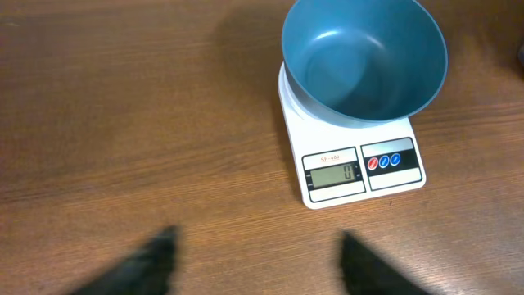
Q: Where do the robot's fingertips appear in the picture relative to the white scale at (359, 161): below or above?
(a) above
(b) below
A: b
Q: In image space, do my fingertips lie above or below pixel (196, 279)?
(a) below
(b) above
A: b
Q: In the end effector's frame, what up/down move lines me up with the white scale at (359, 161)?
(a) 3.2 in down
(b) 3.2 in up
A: a
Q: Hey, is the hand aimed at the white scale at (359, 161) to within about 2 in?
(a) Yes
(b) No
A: b
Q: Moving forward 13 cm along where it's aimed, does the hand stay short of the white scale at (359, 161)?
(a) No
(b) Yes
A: b
